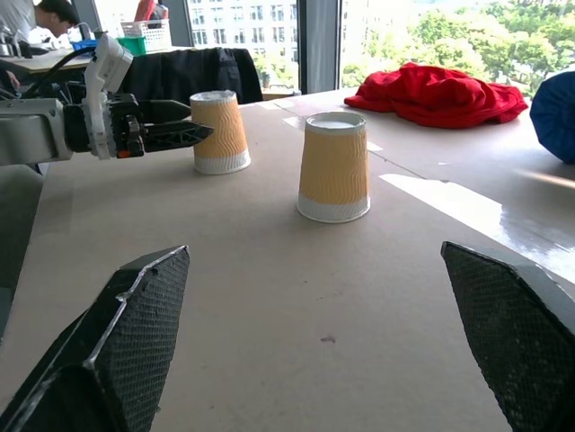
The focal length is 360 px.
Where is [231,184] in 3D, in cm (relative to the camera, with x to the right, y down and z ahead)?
(-5.9, -3.7, 40.8)

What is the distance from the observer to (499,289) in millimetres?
76

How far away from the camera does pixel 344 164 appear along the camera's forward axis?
30.5cm

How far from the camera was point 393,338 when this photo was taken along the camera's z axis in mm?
211

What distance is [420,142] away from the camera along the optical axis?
0.49 meters

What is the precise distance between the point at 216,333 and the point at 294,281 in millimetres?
68

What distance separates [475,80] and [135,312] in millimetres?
624

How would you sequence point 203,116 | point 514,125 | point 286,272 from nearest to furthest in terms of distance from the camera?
1. point 286,272
2. point 203,116
3. point 514,125

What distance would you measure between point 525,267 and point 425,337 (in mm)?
156

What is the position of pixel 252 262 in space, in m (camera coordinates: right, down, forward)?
(-0.024, 0.036, 0.282)

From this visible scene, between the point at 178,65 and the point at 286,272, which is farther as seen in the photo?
the point at 178,65

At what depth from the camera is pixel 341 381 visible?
0.19 m

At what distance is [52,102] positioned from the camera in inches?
13.47

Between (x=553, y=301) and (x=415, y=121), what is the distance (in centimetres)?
56.4

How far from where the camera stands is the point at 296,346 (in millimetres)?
211

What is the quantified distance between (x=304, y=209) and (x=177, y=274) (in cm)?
25.5

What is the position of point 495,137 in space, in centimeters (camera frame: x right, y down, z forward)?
(30.2, -11.2, 49.9)

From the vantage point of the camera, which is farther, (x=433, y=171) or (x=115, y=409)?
(x=433, y=171)

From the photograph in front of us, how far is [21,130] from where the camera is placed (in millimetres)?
315

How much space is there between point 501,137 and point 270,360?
0.47 meters

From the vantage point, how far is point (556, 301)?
0.210ft

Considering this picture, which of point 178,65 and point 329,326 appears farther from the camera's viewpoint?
point 178,65

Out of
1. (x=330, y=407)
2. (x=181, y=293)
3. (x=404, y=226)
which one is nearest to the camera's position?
(x=181, y=293)
